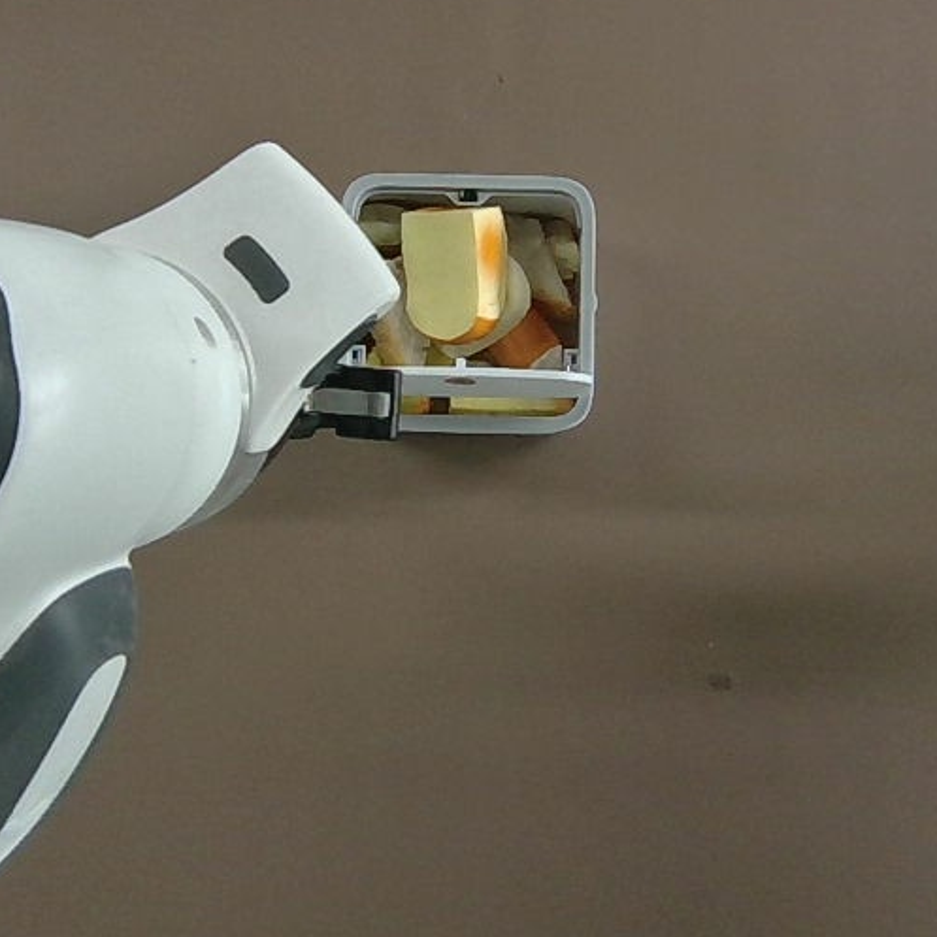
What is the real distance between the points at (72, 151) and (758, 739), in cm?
60.9
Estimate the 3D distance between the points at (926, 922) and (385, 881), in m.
0.35
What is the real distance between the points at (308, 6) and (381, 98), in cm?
8.6
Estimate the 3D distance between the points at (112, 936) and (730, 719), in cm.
42.0
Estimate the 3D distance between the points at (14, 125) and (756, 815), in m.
0.68
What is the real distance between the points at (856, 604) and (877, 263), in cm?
23.1
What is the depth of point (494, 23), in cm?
90.7
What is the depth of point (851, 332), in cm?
88.5
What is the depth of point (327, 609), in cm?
85.1
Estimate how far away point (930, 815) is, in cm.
84.3
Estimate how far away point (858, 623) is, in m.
0.86
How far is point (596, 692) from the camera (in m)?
0.85
